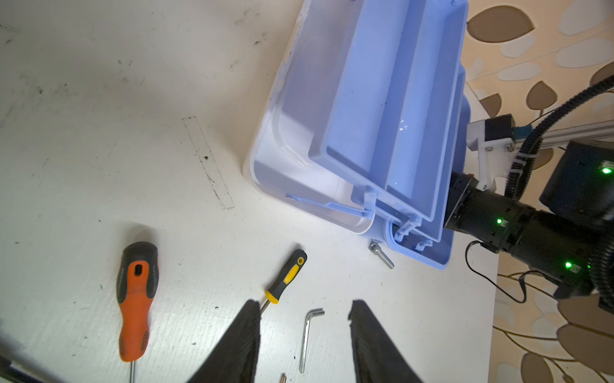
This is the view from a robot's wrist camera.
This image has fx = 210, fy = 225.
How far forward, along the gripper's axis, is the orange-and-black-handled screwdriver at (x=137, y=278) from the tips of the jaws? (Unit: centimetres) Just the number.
5.5
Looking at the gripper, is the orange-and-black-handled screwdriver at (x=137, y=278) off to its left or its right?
left
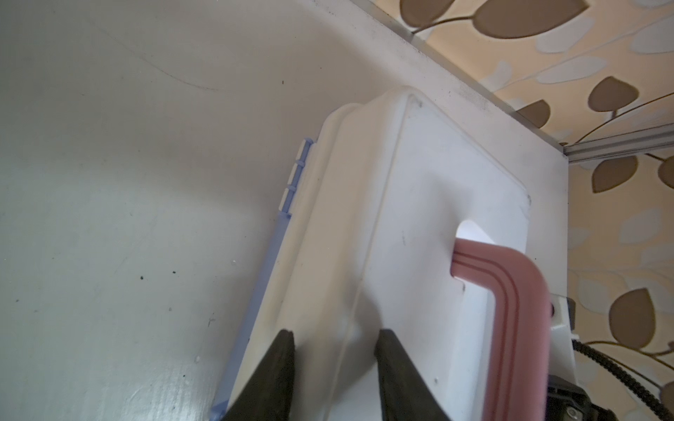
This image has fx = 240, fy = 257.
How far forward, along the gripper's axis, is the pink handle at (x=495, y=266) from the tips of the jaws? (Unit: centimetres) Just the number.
1.1
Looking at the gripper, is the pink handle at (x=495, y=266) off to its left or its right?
right
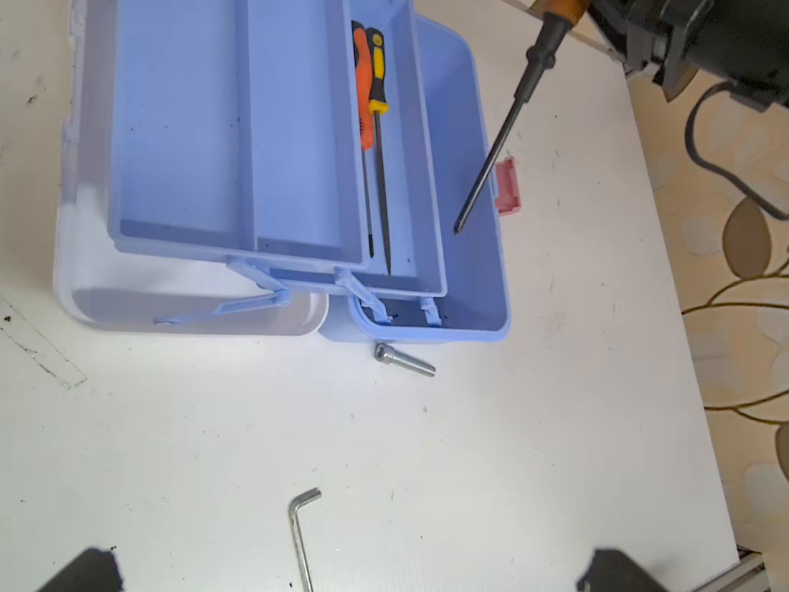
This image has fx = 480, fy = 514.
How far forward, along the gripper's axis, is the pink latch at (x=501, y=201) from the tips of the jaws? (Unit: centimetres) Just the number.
35.5
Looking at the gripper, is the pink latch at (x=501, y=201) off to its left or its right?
right
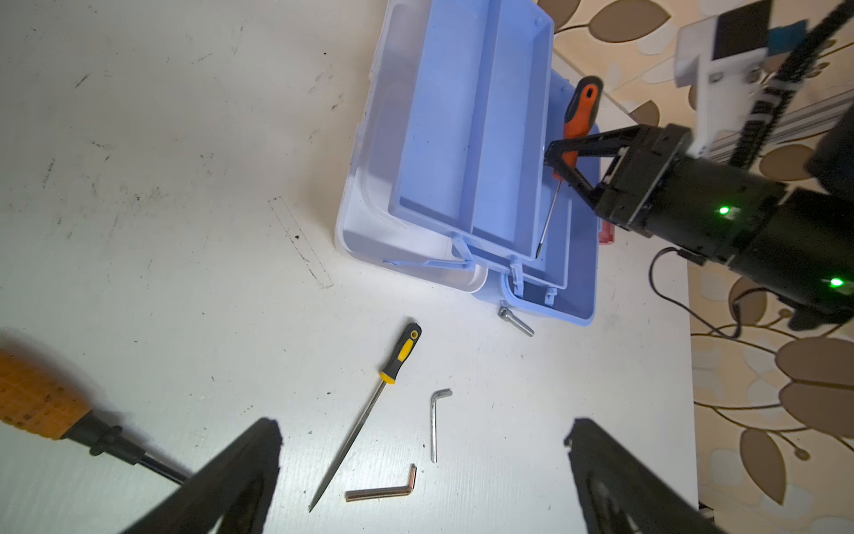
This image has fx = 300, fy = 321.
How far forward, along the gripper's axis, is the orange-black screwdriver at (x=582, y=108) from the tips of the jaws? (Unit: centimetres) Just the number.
27.3
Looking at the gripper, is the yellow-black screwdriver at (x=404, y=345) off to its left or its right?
left
